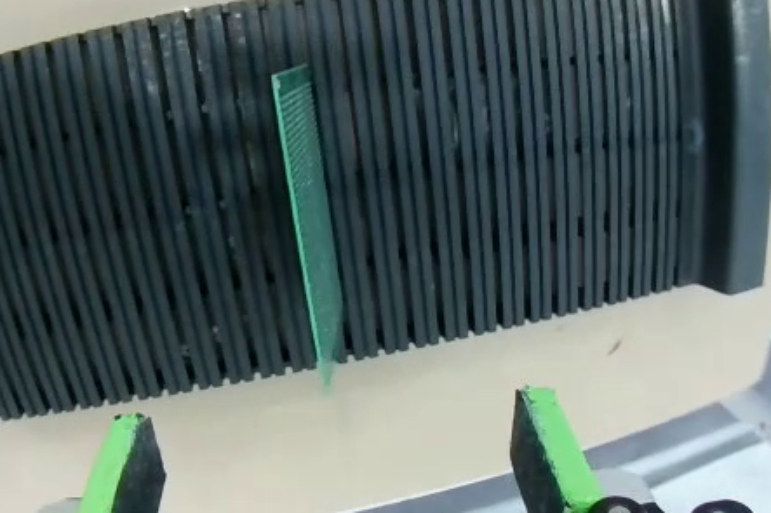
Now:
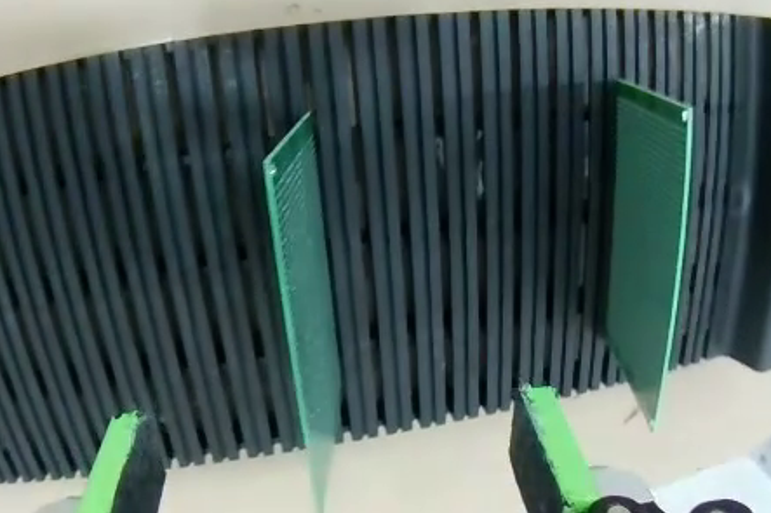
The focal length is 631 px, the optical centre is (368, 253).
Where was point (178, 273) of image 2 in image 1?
[198, 206]
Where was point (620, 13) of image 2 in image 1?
out of view
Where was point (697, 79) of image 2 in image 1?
[640, 29]
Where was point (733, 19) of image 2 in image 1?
out of view
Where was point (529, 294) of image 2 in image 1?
[505, 223]
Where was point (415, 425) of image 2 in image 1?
[410, 346]
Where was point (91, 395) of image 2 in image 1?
[121, 324]
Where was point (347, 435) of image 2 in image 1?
[350, 357]
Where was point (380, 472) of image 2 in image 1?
[382, 402]
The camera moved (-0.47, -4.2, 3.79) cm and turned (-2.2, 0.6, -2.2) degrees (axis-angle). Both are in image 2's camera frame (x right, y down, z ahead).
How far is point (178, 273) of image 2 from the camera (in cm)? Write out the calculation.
Same point in image 1: (198, 206)
Lens distortion: small
Corrected for the turn = (198, 206) rotated by (2.2, -0.6, 2.2) degrees = (193, 175)
Disparity in y = 175 - 273 = -98 px
Pixels from centre = 175 - 253 = -78 px
Depth = (focal length * move down - pixels from centre * move ahead) / disparity = (631 * (-4.2) - (-78) * 3.79) / (-98) = (-2650.2 - (-295.62)) / (-98) = -2354.58 / (-98) = 24.0 cm
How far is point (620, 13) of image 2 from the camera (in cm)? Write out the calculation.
Same point in image 1: out of view, so can't triangulate
Estimated depth: about 23.0 cm
